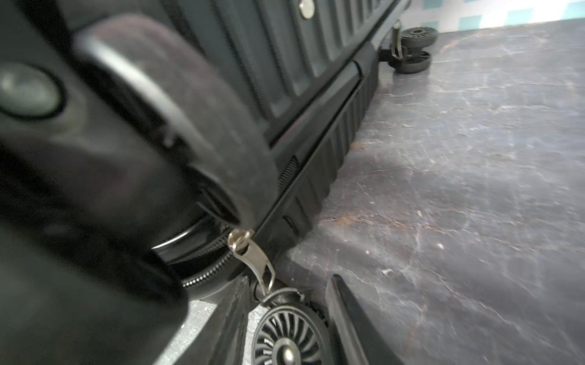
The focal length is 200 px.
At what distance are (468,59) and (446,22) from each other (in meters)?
0.133

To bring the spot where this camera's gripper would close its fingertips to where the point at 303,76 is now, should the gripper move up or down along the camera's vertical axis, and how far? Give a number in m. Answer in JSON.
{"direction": "up", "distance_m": 0.107}

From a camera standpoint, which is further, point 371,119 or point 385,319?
point 371,119

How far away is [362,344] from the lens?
6.4cm

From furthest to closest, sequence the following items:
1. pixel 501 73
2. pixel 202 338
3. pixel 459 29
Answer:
1. pixel 459 29
2. pixel 501 73
3. pixel 202 338

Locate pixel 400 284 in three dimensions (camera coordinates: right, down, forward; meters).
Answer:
(0.088, 0.079, 0.162)

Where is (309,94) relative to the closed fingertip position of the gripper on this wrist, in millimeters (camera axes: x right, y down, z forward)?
(13, -100, 33)

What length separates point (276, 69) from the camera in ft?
0.349

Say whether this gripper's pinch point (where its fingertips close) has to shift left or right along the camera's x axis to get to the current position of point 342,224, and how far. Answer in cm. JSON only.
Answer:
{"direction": "right", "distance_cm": 5.4}

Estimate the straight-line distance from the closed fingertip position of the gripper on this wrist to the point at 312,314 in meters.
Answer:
0.049

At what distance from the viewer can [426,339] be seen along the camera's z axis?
0.139 m

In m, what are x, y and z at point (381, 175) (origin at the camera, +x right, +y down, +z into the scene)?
(0.104, -0.003, 0.228)

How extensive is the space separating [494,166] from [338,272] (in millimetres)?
173

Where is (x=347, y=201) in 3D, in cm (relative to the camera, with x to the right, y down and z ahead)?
(6.4, 2.4, 22.2)

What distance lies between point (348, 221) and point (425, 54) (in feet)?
0.938

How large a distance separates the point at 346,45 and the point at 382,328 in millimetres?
193

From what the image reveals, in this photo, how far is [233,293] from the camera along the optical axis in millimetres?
81

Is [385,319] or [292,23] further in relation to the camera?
[385,319]

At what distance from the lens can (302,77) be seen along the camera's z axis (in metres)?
0.120

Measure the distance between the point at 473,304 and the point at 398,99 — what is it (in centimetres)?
24.3

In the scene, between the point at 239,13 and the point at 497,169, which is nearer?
the point at 239,13

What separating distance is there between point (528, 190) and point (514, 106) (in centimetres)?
10.8

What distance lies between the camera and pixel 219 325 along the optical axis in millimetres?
67

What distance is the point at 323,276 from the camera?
0.185 metres

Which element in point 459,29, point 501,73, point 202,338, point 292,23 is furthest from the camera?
point 459,29

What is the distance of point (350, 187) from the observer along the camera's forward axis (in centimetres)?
23.2

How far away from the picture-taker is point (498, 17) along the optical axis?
0.340 m
